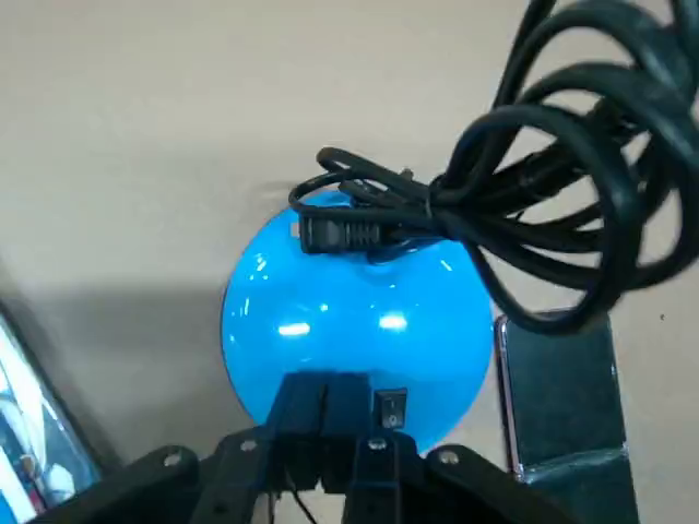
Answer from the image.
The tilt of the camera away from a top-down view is 15°.
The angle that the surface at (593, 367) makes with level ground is 2°.
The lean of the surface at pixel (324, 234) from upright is 43°.
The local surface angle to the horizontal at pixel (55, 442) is 5°.
